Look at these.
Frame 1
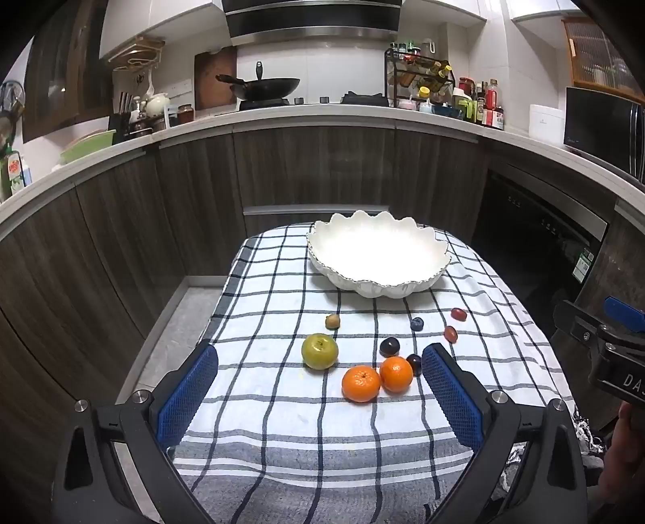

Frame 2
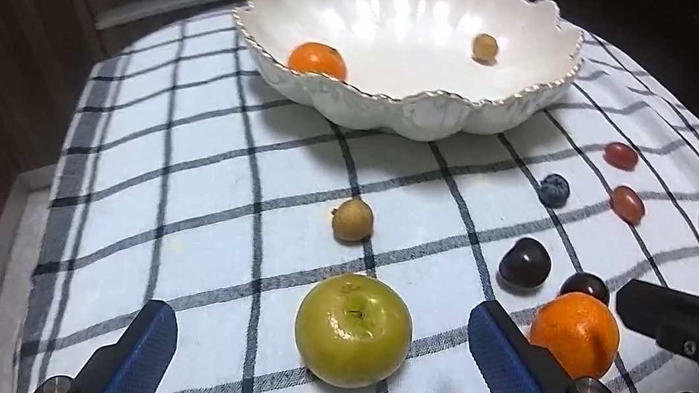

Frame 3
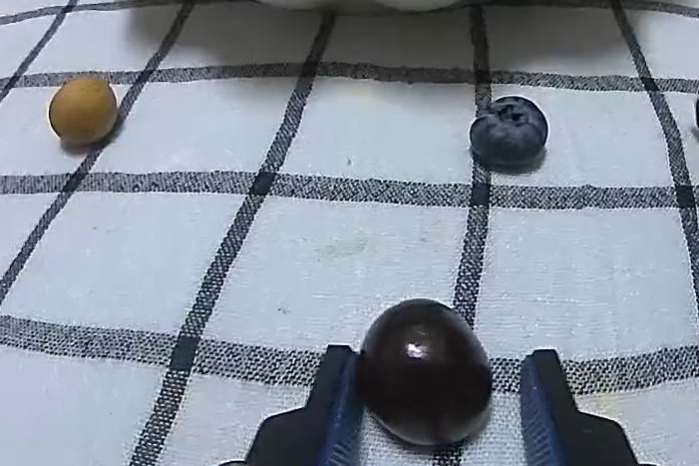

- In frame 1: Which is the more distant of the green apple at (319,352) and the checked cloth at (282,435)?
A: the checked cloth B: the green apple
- B
